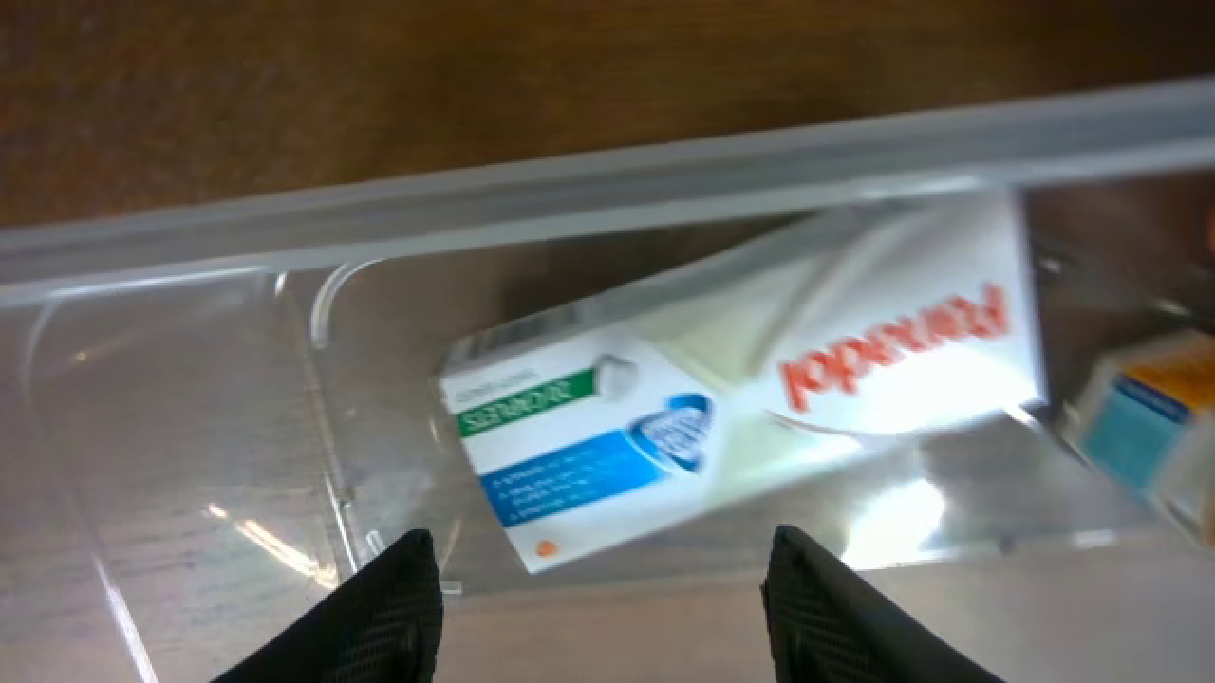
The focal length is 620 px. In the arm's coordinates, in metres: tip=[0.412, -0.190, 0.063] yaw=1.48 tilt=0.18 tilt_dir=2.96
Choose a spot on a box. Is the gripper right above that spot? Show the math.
Box: at (710, 382)
Going straight down, the gripper lands at: (602, 453)
Error right in the image ≈ 0.022 m
Error up in the image ≈ 0.016 m
Image right, in the arm's axes = (cos(yaw), sin(yaw)) = (cos(1.48), sin(1.48)) = (0.091, 0.996)
Image up, in the arm's axes = (-sin(yaw), cos(yaw)) = (-0.996, 0.091)
Move = error right × image right + error up × image up = 0.022 × (0.091, 0.996) + 0.016 × (-0.996, 0.091) = (-0.014, 0.023) m
New position = tip + move = (0.412, -0.190) + (-0.014, 0.023) = (0.398, -0.167) m
Distance to move = √((-0.014)² + 0.023²) = 0.027 m
Lined up (within 0.02 m)? 0.027 ≥ 0.02, so no
